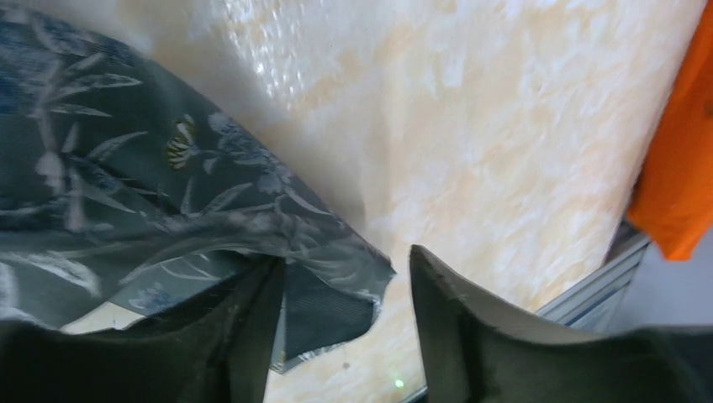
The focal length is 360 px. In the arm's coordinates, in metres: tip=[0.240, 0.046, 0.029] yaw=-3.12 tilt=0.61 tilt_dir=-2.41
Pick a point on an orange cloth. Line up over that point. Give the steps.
Orange cloth: pixel (672, 203)
Spot straight below the gripper: (347, 253)
Gap right in the image ≈ 0.281 m
Gap up in the image ≈ -0.040 m, ignoring height (the point only appears above the landing spot because of the viewpoint)
Image right, in the arm's axes = (cos(yaw), sin(yaw)) = (cos(-3.12), sin(-3.12)) = (-1.000, -0.022)
Image up, in the arm's axes = (-sin(yaw), cos(yaw)) = (0.022, -1.000)
Move = gap right · image right + gap up · image up = 0.281 · (-1.000, -0.022) + (-0.040) · (0.022, -1.000) = (-0.282, 0.034) m
New position = tip + move = (0.240, 0.046) + (-0.282, 0.034) = (-0.042, 0.080) m
Length of the move = √((-0.282)² + 0.034²) = 0.284 m
Lined up to begin with (within 0.02 m)? 0.284 ≥ 0.02, so no
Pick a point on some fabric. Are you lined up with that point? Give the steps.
Fabric: pixel (147, 192)
Spot straight below the gripper: (347, 253)
Gap right in the image ≈ -0.063 m
Gap up in the image ≈ 0.045 m
Image right, in the arm's axes = (cos(yaw), sin(yaw)) = (cos(-3.12), sin(-3.12)) = (-1.000, -0.022)
Image up, in the arm's axes = (-sin(yaw), cos(yaw)) = (0.022, -1.000)
Move = gap right · image right + gap up · image up = -0.063 · (-1.000, -0.022) + 0.045 · (0.022, -1.000) = (0.064, -0.044) m
New position = tip + move = (0.240, 0.046) + (0.064, -0.044) = (0.304, 0.002) m
Length of the move = √(0.064² + (-0.044)²) = 0.078 m
Lined up (within 0.02 m)? 0.078 ≥ 0.02, so no
